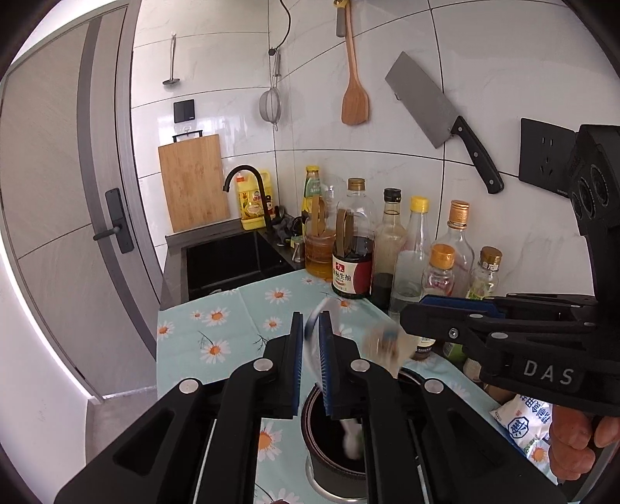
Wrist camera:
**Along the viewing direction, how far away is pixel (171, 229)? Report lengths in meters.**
The distance from the camera to pixel (171, 229) is 0.894 meters.

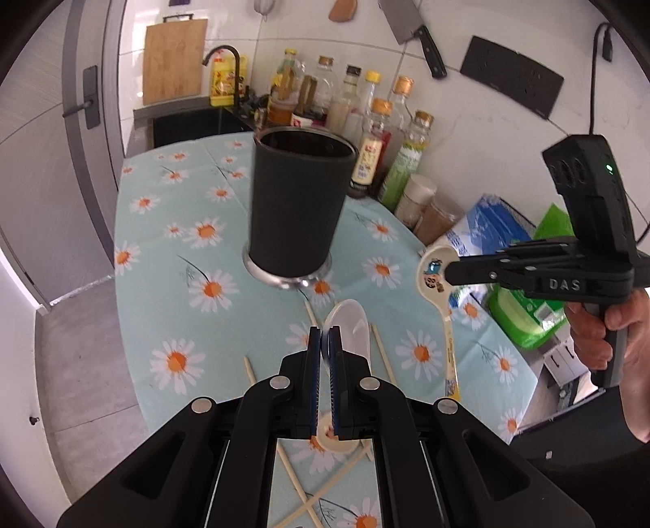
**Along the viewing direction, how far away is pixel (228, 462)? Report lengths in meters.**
The distance from the camera to pixel (228, 462) is 0.045 meters.

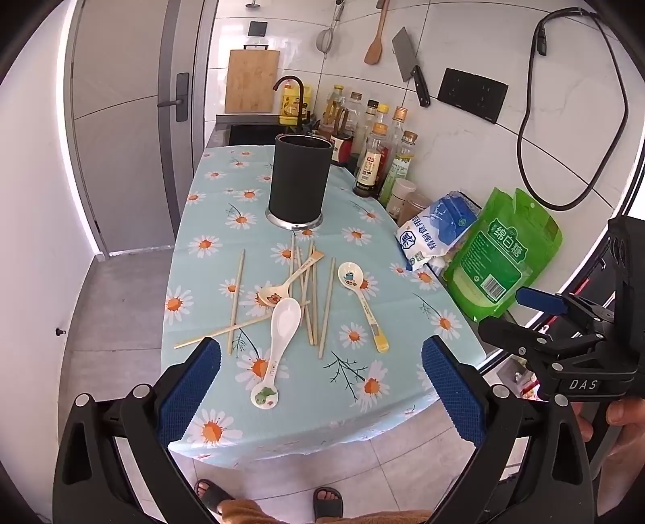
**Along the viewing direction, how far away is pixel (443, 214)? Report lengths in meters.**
The distance from the camera to pixel (443, 214) is 0.444 meters.

